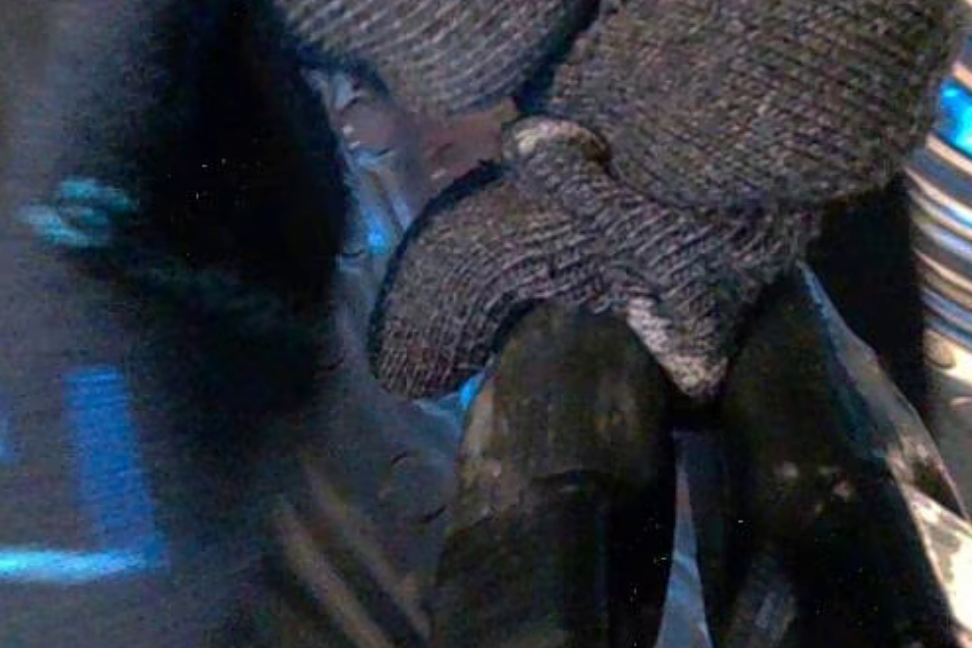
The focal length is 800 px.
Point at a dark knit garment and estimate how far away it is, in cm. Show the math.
Pixel: (743, 87)
Edge pixels: (595, 24), (818, 210)
Size in the image = sqrt((818 - 595)^2 + (210 - 24)^2) = 290 px
Real size: about 2.2 cm
Distance = focal length * real size / size in the image = 800 * 2.2 / 290 = 6.1 cm
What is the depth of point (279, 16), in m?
0.061
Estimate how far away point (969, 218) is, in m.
0.446
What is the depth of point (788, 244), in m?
0.064
